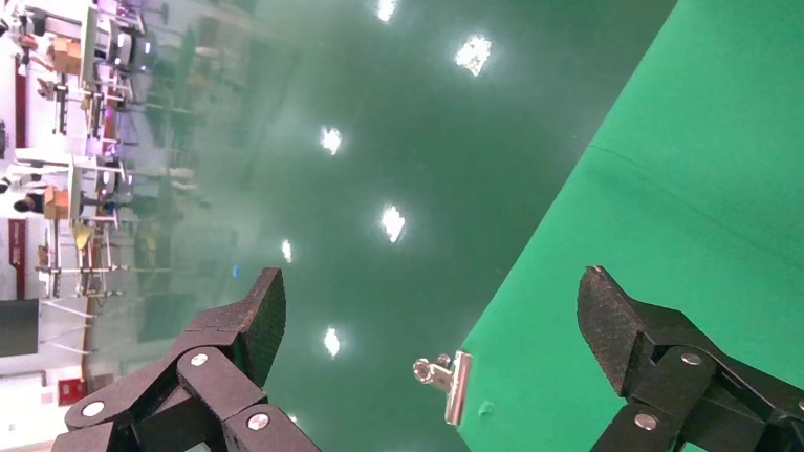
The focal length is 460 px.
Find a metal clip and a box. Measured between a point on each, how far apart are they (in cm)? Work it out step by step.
Metal clip: pixel (447, 377), depth ≈ 47.5 cm
Box: pixel (67, 47), depth ≈ 407.3 cm
Gap in the image plane ≈ 367.7 cm
Depth gap = 407.3 - 47.5 = 359.8 cm
Total distance = √(gap in the image plane² + depth gap²) = √(367.7² + 359.8²) = 514.5 cm
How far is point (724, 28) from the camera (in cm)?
28.3
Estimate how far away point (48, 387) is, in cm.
461.9
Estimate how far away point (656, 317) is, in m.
0.122
